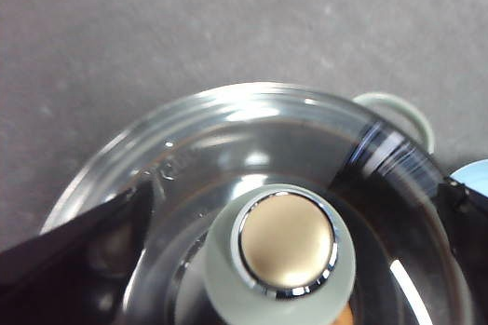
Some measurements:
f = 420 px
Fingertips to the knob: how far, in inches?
approx. 2.2 in

